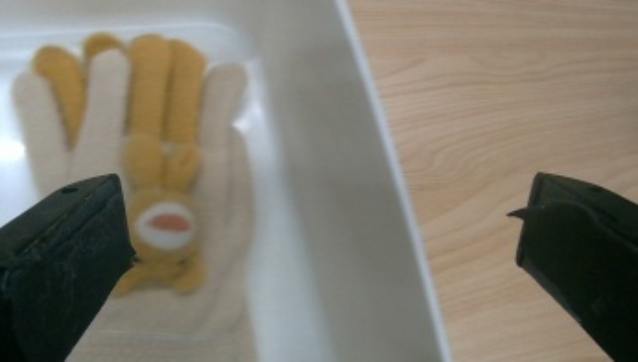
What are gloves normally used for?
They are worn to keep hands warm or protected.
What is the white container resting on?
A light wood-grain surface.
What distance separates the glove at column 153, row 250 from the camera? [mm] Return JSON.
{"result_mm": 191}
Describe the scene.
Beige and mustard-yellow knitted gloves with an animal decoration lie in a white container. The container sits on a light wood-grain surface, which is visible on the right. Dark gripper jaws show at the left and right edges.
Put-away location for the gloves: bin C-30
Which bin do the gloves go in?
The gloves go in bin C-30.
